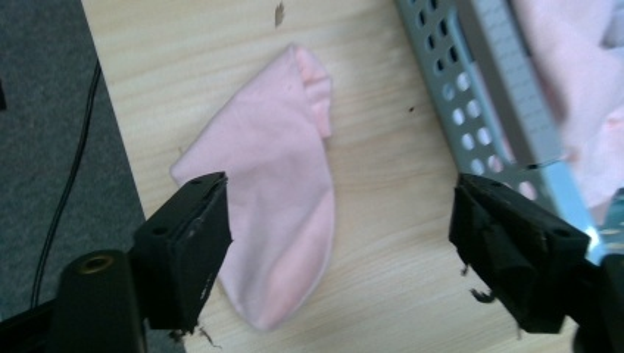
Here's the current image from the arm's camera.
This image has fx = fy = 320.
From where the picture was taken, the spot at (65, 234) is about 783 mm away.
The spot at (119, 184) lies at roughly 800 mm from the camera.
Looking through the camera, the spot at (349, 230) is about 192 mm away.
